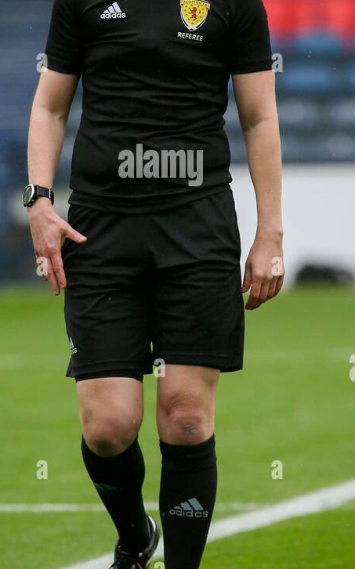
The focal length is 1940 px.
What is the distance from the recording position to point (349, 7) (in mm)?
21002

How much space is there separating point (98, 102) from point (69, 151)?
540 inches

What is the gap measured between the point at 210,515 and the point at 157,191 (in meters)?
0.84

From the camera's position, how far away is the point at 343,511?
6.77 m

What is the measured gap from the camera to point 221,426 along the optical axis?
8.76 m

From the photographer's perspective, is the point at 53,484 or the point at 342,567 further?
the point at 53,484

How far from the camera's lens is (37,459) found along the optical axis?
7.97 meters

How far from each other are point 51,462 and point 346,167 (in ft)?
34.4

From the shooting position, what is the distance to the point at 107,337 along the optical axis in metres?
4.86

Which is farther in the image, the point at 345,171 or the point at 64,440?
the point at 345,171

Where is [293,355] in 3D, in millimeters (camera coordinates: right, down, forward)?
(686, 421, 11519)

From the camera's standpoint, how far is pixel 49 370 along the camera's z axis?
1103 cm

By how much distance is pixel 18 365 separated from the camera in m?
11.3

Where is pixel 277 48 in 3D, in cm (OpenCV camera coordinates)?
(104, -245, 2014)

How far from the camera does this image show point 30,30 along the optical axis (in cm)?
2070

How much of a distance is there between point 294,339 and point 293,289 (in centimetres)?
435

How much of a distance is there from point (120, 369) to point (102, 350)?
0.07 m

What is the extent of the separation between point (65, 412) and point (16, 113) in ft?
34.6

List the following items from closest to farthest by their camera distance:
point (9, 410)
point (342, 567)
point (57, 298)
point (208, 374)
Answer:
point (208, 374) < point (342, 567) < point (9, 410) < point (57, 298)

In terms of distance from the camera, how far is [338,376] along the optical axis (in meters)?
10.5

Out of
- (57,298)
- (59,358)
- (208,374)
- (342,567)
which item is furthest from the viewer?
(57,298)

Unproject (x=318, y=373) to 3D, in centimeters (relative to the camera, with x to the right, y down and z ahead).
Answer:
(77, 49, 1062)

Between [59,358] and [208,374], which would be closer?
[208,374]
